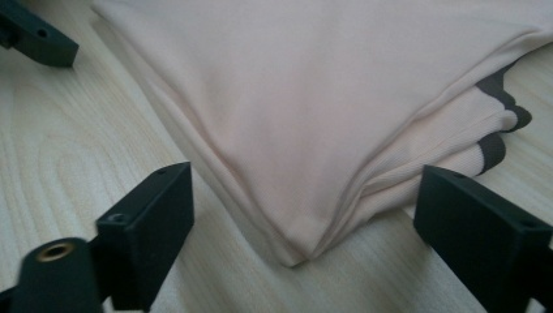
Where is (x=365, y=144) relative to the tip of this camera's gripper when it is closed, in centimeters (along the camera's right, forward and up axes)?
(2.1, -2.0, 1.1)

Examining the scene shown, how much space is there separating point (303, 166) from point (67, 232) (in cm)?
8.7

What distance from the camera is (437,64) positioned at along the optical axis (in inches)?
4.57

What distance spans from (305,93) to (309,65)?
0.039 ft

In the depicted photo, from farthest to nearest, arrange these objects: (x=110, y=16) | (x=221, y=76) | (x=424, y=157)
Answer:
(x=110, y=16), (x=221, y=76), (x=424, y=157)

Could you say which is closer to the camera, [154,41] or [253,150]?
[253,150]

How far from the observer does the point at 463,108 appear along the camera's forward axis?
4.06 inches

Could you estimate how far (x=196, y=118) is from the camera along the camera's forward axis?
11.9cm

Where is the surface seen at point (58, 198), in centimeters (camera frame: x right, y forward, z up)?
(-8.1, 10.5, -1.6)

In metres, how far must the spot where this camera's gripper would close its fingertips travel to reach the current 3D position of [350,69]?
0.047

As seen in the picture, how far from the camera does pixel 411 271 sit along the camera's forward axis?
9.3 cm

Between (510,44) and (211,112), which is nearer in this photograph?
(211,112)

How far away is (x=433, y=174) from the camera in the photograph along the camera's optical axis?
0.255 feet

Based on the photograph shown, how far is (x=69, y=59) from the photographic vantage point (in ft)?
0.421

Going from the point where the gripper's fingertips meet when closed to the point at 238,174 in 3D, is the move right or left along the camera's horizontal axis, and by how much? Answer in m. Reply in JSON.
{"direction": "left", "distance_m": 0.023}

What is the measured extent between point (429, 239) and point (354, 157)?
32mm

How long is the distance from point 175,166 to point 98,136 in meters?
0.060

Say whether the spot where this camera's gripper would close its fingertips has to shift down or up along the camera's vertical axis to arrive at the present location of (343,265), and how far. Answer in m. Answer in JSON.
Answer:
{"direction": "down", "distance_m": 0.030}

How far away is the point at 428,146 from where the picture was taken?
3.77 inches

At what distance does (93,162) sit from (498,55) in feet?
0.604

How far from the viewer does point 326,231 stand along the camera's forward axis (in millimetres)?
96

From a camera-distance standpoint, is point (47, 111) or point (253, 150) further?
point (47, 111)

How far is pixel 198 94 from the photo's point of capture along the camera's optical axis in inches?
4.74

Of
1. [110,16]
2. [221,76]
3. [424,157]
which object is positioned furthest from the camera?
[110,16]

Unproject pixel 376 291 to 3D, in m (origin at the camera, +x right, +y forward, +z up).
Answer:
(0.032, 0.090, -0.043)

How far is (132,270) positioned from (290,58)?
0.095 meters

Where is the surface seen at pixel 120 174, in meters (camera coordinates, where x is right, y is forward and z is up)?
(-0.061, 0.110, -0.007)
